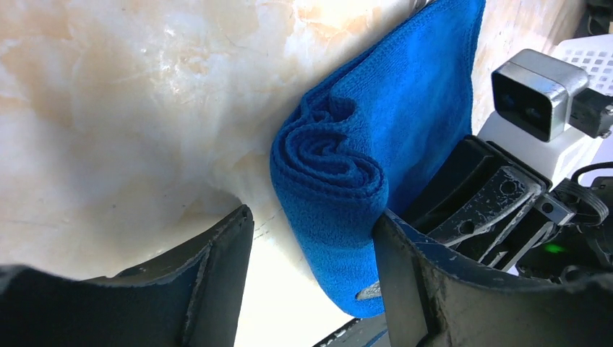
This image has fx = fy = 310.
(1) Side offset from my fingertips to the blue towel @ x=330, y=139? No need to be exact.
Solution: To line the gripper up with the blue towel, it needs to move 9 mm right.
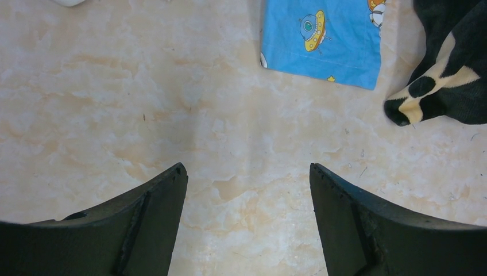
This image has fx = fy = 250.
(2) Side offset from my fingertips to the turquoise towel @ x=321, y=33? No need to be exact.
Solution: To line the gripper up with the turquoise towel, it needs to move 100 mm right.
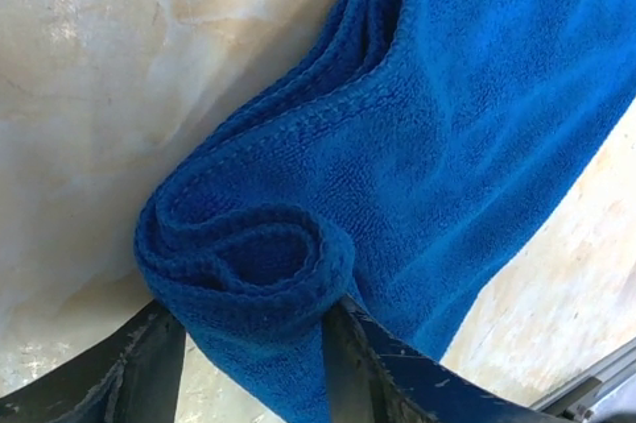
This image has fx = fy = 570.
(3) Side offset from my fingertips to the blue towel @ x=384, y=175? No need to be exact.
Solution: To line the gripper up with the blue towel, it needs to move 37 mm right.
